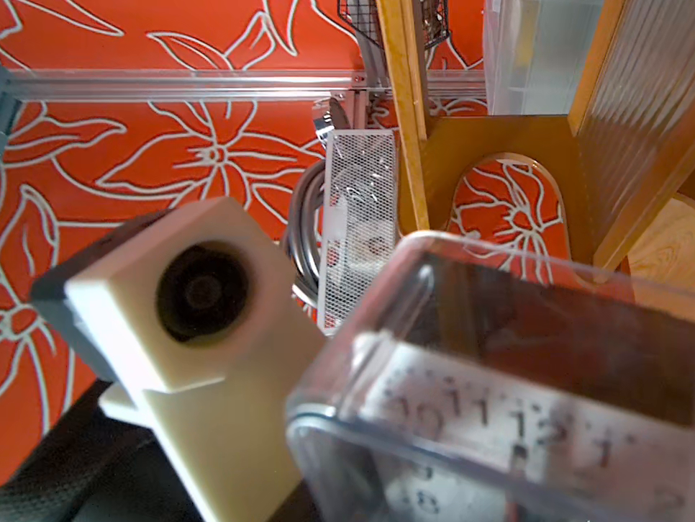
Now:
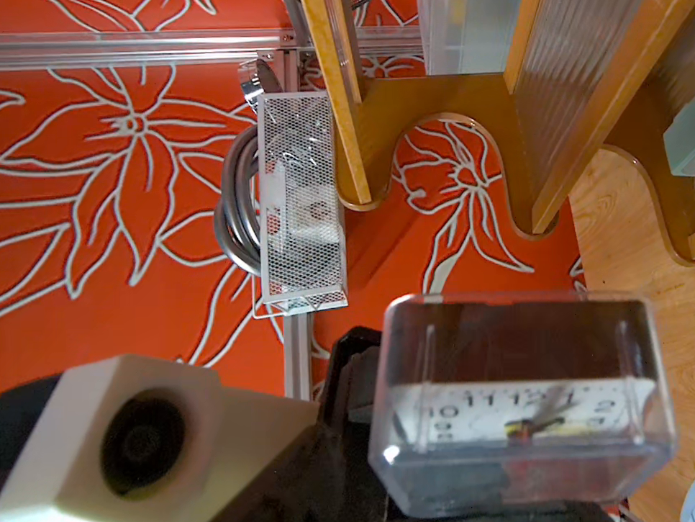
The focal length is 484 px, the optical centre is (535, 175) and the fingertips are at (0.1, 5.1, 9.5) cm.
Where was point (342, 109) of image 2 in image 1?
[410, 143]
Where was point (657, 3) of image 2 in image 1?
out of view
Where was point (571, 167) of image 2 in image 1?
[644, 211]
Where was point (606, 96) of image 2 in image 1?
[687, 137]
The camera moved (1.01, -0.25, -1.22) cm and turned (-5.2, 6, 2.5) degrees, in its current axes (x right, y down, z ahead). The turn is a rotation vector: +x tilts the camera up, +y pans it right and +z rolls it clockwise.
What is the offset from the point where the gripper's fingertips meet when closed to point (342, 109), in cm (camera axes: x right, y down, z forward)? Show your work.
In image 1: (410, 143)
Lens distortion: small
Corrected for the turn = (410, 143) rotated by (5.2, -6, -2.5) degrees = (350, 104)
Shift in x = 350 - 342 = 8 px, too small to triangulate
Estimated depth ~ 26.3 cm
Right of the camera ~ -10.5 cm
Down from the camera ~ -3.3 cm
From the fingertips = (right, down, depth) - fingertips = (-10.5, -3.3, 26.3) - (0.1, 5.1, 9.5) = (-10.6, -8.4, 16.8) cm
Would closing now pinch that exact spot? no
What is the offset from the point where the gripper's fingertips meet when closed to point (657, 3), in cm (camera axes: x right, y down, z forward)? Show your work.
In image 1: out of view, so can't triangulate
Estimated depth ~ 18.9 cm
Right of the camera ~ 4.8 cm
Down from the camera ~ -6.2 cm
From the fingertips = (right, down, depth) - fingertips = (4.8, -6.2, 18.9) - (0.1, 5.1, 9.5) = (4.7, -11.3, 9.4) cm
Would closing now pinch that exact spot? no
